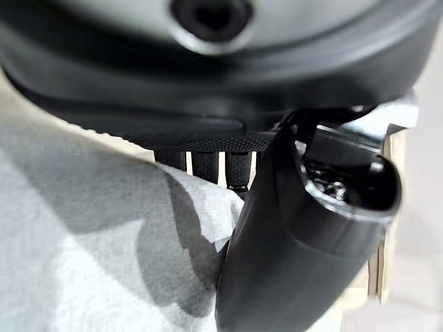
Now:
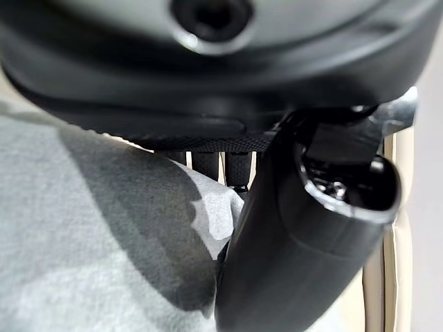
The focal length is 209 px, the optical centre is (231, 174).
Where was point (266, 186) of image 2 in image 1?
on the gripper
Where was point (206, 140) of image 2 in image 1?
on the gripper
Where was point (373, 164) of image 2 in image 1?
on the gripper
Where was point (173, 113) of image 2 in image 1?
on the gripper
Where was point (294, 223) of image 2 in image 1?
on the gripper
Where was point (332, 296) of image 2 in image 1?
on the gripper
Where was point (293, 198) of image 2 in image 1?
on the gripper
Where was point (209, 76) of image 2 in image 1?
on the gripper
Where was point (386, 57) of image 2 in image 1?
on the gripper
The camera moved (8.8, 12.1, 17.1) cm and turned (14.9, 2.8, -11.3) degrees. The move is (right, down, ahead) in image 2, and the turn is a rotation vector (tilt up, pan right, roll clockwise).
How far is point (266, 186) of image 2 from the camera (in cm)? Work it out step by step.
Match in image 1: it moves with the camera, so can't triangulate
Depth by eye ≈ 7.5 cm
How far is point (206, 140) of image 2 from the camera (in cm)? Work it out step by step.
Match in image 1: it moves with the camera, so can't triangulate
Depth by eye ≈ 8.7 cm
